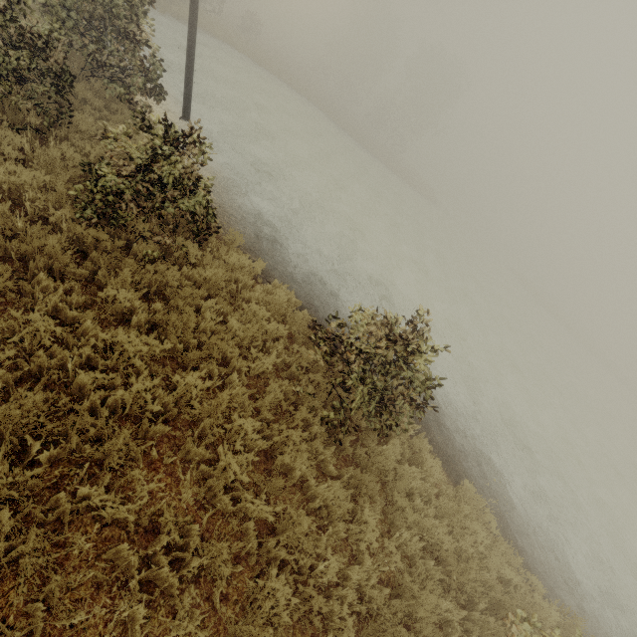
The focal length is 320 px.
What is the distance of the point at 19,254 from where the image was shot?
15.2 feet

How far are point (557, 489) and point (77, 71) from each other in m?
19.3

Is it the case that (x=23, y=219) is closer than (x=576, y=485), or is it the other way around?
(x=23, y=219)

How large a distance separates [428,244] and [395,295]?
1470cm

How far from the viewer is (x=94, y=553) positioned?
3.21m

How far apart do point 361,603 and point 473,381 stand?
1011 centimetres

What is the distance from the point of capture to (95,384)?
380 cm

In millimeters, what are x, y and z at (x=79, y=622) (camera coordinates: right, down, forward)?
(-2162, 2747, 2877)

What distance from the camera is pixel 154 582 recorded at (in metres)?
3.34

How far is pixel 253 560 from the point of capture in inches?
151

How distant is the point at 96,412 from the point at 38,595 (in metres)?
1.72

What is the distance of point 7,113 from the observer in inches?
233

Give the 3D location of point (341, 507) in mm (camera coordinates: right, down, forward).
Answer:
(365, 2940, 4965)

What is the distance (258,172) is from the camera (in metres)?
12.9

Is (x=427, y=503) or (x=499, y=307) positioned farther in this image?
(x=499, y=307)

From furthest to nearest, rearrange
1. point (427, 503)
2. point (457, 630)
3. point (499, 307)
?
1. point (499, 307)
2. point (427, 503)
3. point (457, 630)

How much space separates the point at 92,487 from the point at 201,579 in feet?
5.26

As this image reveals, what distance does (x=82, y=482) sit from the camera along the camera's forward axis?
3.50 m

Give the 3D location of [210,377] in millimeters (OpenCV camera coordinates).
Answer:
(-1804, 989, 5320)

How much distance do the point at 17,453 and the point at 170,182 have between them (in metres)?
4.07

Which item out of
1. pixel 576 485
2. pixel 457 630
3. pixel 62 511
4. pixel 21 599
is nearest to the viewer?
pixel 21 599

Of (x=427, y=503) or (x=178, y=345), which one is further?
(x=427, y=503)
